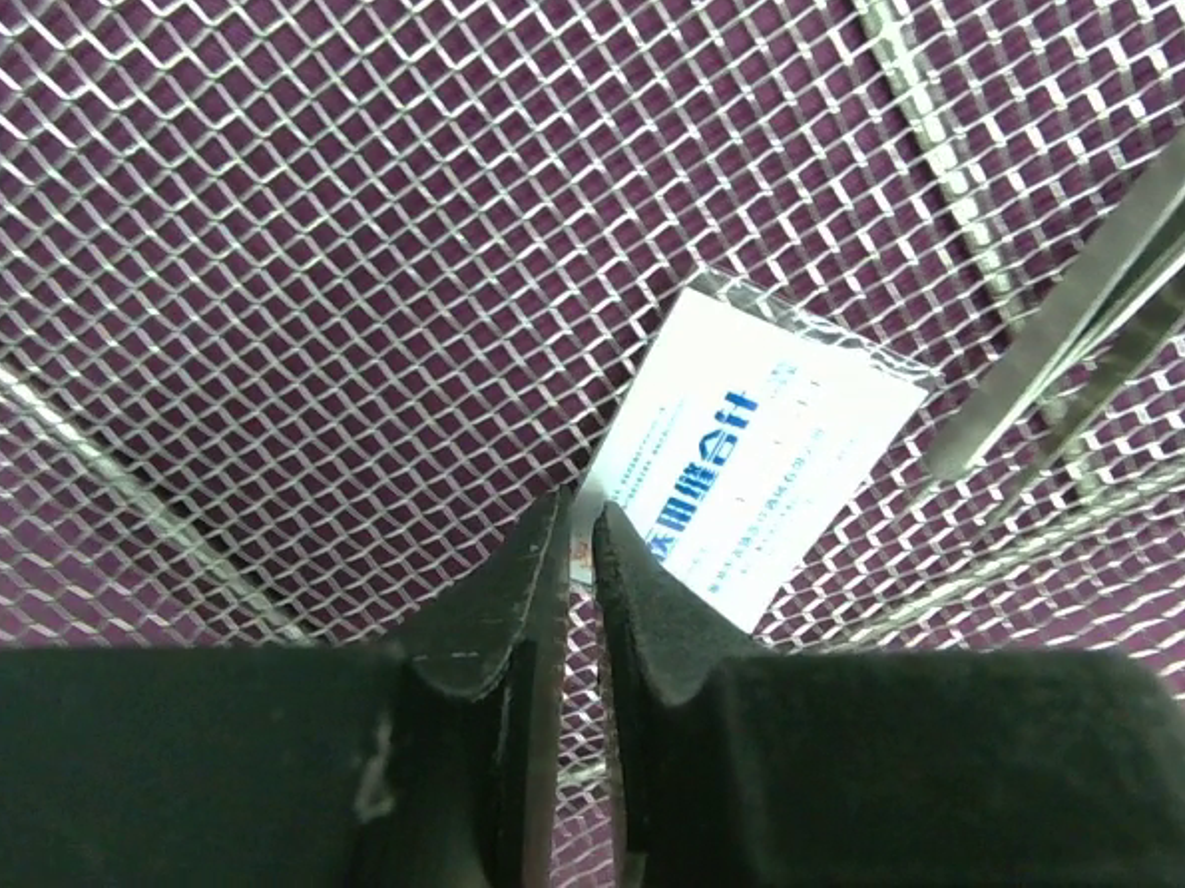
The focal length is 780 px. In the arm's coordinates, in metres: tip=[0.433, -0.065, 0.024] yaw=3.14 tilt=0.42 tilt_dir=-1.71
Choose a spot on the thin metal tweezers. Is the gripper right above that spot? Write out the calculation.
Thin metal tweezers: pixel (1168, 241)
Spot straight below the gripper: (578, 501)
Error right in the picture ≈ 0.096 m
Error up in the picture ≈ 0.052 m
Picture right, in the arm's axes = (cos(yaw), sin(yaw)) = (cos(3.14), sin(3.14)) = (-1.000, 0.002)
Picture up, in the arm's axes = (-sin(yaw), cos(yaw)) = (-0.002, -1.000)
Move = error right × picture right + error up × picture up = 0.096 × (-1.000, 0.002) + 0.052 × (-0.002, -1.000) = (-0.096, -0.052) m
New position = tip + move = (0.433, -0.065) + (-0.096, -0.052) = (0.337, -0.117) m
Length of the move = √((-0.096)² + (-0.052)²) = 0.109 m
Lined up (within 0.02 m)? 0.109 ≥ 0.02, so no
